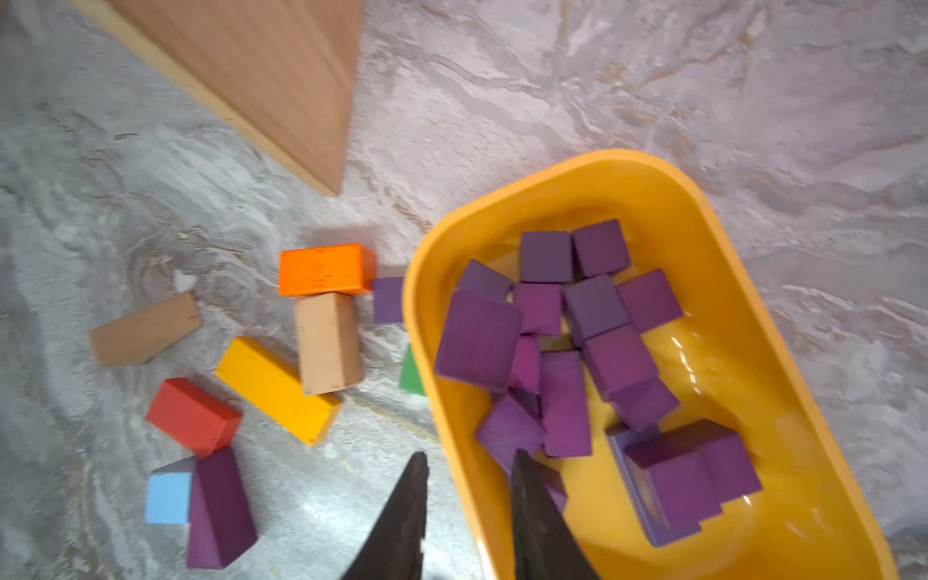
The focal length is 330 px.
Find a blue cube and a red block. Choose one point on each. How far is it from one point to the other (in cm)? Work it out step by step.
Blue cube: pixel (172, 478), depth ~ 21.2 cm
Red block: pixel (198, 421), depth ~ 23.1 cm
Difference across the image ~ 2.7 cm
Depth difference = 23.1 - 21.2 = 1.9 cm
Total distance = sqrt(difference across the image**2 + depth difference**2) = sqrt(2.7**2 + 1.9**2) = 3.3 cm
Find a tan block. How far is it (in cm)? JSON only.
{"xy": [326, 319], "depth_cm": 21.6}
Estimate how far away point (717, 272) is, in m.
0.165
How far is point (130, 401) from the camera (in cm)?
25.6
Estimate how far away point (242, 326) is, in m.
0.254
